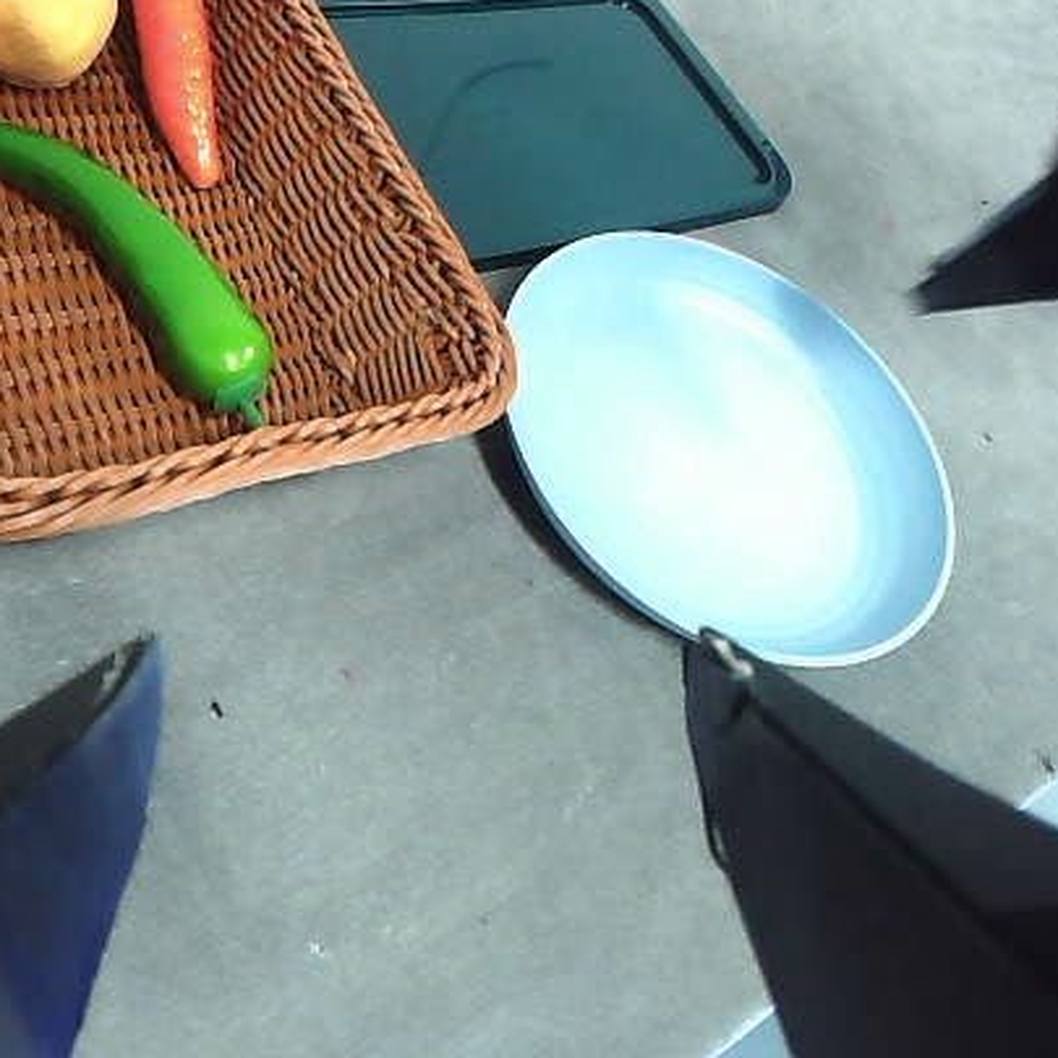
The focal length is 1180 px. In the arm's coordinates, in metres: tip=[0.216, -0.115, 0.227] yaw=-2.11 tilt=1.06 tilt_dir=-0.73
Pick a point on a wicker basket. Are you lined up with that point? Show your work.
Wicker basket: pixel (390, 356)
Going straight down, the gripper lands at: (152, 1057)
Gap right in the picture ~ 0.047 m
Gap up in the picture ~ 0.210 m
Picture right, in the arm's axes = (cos(yaw), sin(yaw)) = (cos(-2.11), sin(-2.11)) = (-0.513, -0.858)
Picture up, in the arm's axes = (-sin(yaw), cos(yaw)) = (0.858, -0.513)
Move = gap right * picture right + gap up * picture up = 0.047 * (-0.513, -0.858) + 0.210 * (0.858, -0.513) = (0.156, -0.148) m
Goal = tip + move = (0.216, -0.115) + (0.156, -0.148) = (0.372, -0.263) m
Length of the move = sqrt(0.156**2 + (-0.148)**2) = 0.215 m
Lined up (within 0.02 m)? 0.215 >= 0.02, so no
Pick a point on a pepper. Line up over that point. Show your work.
Pepper: pixel (168, 280)
Going straight down, the gripper lands at: (152, 1057)
Gap right in the picture ~ -0.031 m
Gap up in the picture ~ 0.208 m
Picture right, in the arm's axes = (cos(yaw), sin(yaw)) = (cos(-2.11), sin(-2.11)) = (-0.513, -0.858)
Picture up, in the arm's axes = (-sin(yaw), cos(yaw)) = (0.858, -0.513)
Move = gap right * picture right + gap up * picture up = -0.031 * (-0.513, -0.858) + 0.208 * (0.858, -0.513) = (0.194, -0.080) m
Goal = tip + move = (0.216, -0.115) + (0.194, -0.080) = (0.410, -0.195) m
Length of the move = sqrt(0.194**2 + (-0.080)**2) = 0.210 m
Already lined up (within 0.02 m)? 0.210 >= 0.02, so no
